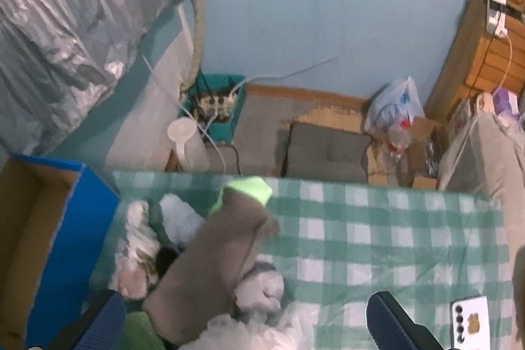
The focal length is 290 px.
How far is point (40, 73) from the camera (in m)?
0.447
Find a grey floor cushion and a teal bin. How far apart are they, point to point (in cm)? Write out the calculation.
Grey floor cushion: at (319, 153), depth ≈ 97.3 cm
Teal bin: at (207, 83), depth ≈ 138.1 cm
Difference across the image ≈ 64.7 cm
Depth difference = 138.1 − 97.3 = 40.8 cm
Straight-line distance = √(difference across the image² + depth difference²) = √(64.7² + 40.8²) = 76.5 cm
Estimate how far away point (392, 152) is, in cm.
106.9
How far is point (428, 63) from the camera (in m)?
0.979
